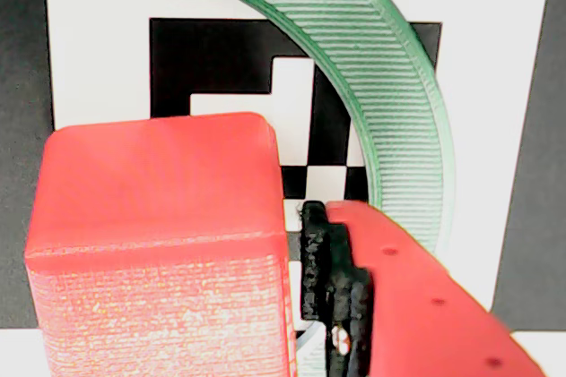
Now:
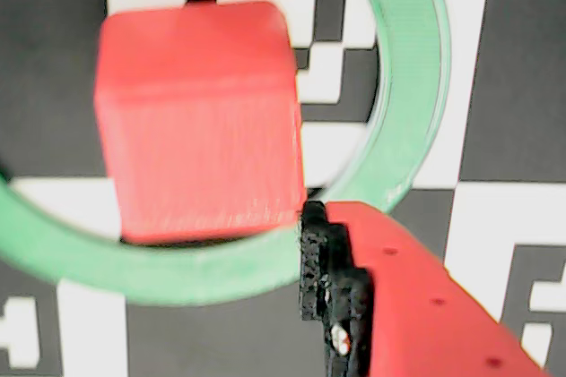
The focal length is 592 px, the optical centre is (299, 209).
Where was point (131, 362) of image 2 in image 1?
out of view
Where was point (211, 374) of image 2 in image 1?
out of view
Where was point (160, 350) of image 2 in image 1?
out of view
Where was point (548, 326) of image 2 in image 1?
out of view
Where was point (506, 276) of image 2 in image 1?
out of view
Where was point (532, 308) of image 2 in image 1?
out of view
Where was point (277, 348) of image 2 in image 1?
out of view
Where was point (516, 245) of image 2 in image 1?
out of view
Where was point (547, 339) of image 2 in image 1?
out of view
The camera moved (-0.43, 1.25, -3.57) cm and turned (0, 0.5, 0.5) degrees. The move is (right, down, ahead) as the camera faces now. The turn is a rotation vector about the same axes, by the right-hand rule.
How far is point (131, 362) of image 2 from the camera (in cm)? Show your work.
Same point in image 1: out of view, so can't triangulate
Depth by eye ≈ 9.8 cm
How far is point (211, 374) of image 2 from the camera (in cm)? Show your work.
Same point in image 1: out of view, so can't triangulate
Depth by eye ≈ 10.0 cm
